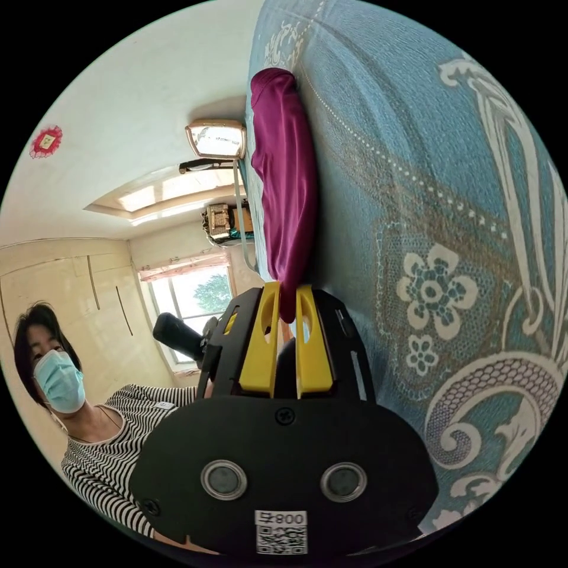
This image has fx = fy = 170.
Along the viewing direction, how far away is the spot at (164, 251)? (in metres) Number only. 2.9
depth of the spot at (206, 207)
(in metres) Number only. 2.3
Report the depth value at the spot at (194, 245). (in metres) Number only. 3.0
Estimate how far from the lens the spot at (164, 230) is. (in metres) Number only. 2.7
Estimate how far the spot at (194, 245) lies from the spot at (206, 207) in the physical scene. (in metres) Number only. 1.0
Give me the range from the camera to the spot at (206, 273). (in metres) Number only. 3.4
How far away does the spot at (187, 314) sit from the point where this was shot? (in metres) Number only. 3.6
